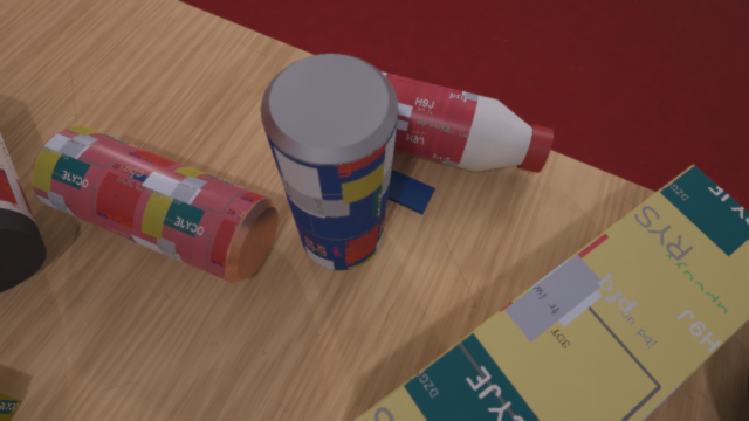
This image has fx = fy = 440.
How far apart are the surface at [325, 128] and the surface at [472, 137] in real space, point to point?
137 millimetres
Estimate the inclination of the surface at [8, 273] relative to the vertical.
0°
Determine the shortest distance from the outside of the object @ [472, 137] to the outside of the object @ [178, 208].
69 millimetres
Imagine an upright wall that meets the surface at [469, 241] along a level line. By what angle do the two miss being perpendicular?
0°
